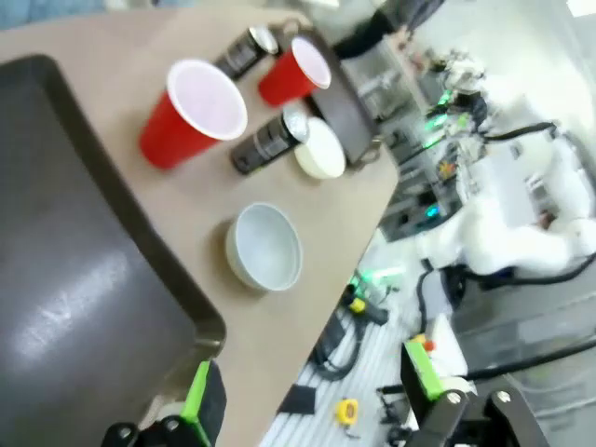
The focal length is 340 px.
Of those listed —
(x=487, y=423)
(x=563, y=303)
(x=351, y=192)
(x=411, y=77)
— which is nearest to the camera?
(x=487, y=423)

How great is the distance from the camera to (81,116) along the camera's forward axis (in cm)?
27.4

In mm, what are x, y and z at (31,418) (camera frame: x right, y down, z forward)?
(-214, 155, 186)

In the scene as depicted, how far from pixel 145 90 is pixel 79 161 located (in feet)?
0.466

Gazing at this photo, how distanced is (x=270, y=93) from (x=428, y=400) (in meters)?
0.532

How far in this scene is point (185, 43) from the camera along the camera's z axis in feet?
1.503

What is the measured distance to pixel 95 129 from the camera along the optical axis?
309mm

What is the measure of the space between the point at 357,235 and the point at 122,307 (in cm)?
47.9

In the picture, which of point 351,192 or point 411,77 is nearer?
point 351,192

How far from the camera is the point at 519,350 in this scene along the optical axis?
8.680 feet

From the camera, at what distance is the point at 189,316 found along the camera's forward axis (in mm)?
337

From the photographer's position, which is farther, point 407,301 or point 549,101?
point 549,101

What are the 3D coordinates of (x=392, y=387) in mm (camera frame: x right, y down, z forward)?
(239, 369, 712)

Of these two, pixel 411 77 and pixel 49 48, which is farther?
pixel 411 77

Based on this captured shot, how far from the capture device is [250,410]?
0.350 meters

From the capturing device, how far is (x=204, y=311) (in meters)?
0.332

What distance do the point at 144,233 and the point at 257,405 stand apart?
9.20 inches

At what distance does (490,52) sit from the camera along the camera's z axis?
3393 millimetres

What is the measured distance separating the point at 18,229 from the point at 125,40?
0.295m

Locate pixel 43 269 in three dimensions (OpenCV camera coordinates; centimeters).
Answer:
(-21.5, 3.4, 23.7)

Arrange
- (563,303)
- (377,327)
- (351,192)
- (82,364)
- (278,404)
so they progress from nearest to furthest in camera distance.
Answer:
1. (82,364)
2. (278,404)
3. (351,192)
4. (377,327)
5. (563,303)

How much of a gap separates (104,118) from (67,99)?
5.5cm

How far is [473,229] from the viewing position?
773 millimetres
